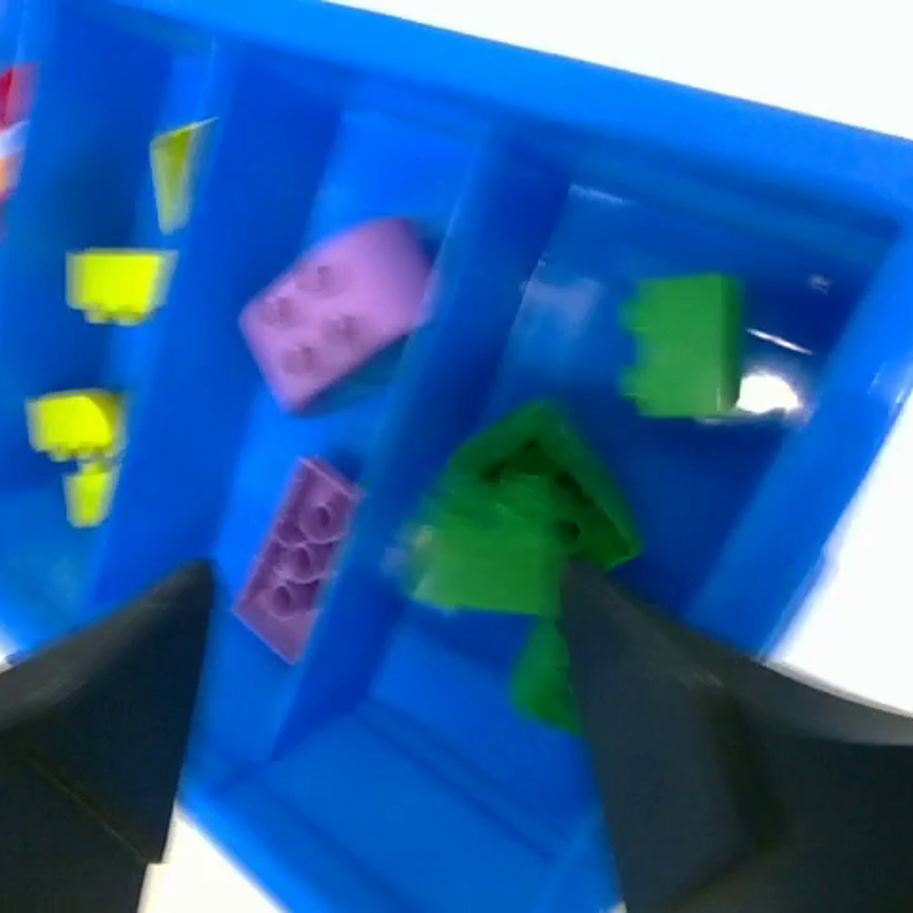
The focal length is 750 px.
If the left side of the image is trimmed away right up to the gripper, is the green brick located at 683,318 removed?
no
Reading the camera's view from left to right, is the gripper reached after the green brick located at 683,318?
no
